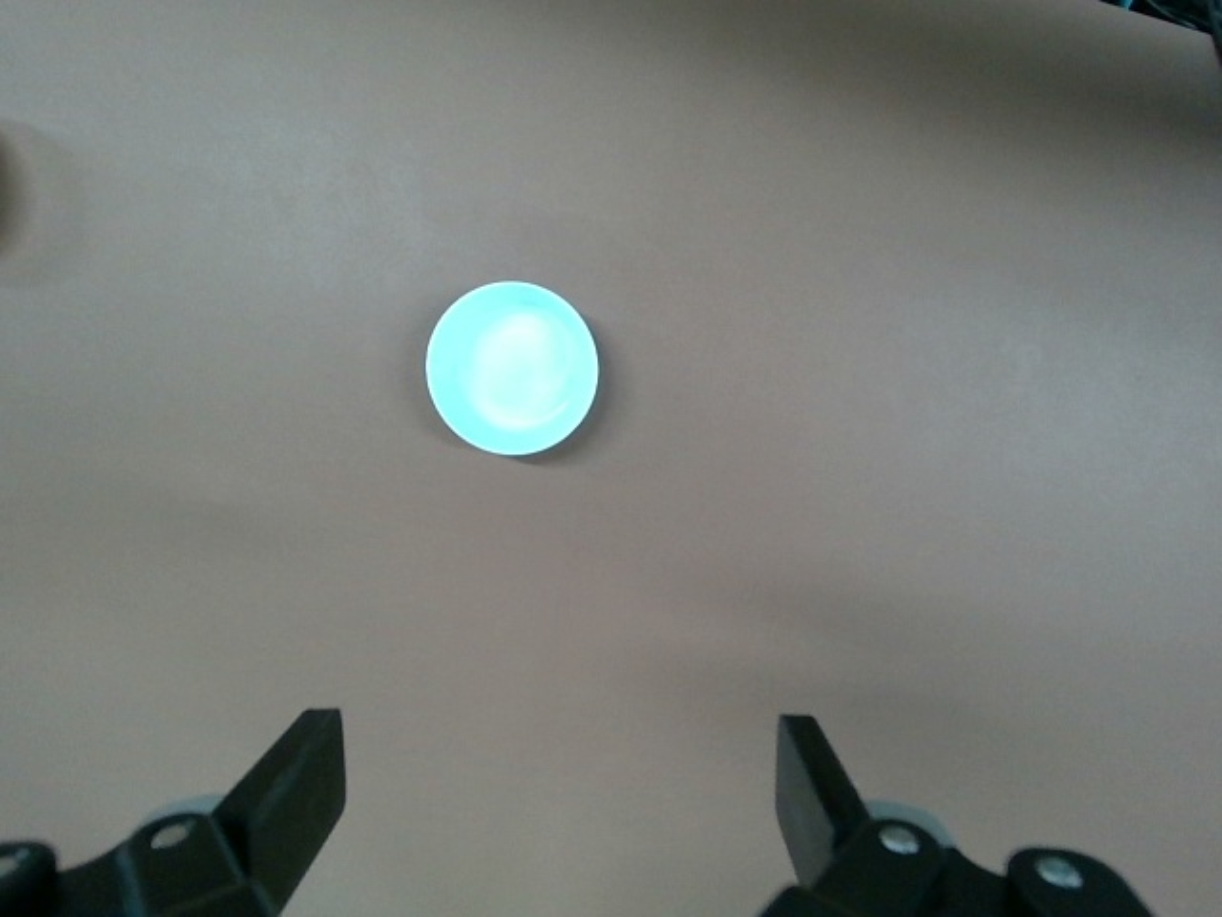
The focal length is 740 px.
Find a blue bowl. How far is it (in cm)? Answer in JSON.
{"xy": [514, 371], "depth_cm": 55.5}
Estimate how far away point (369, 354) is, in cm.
55.7
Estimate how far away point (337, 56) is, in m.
0.53
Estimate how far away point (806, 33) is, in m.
0.53
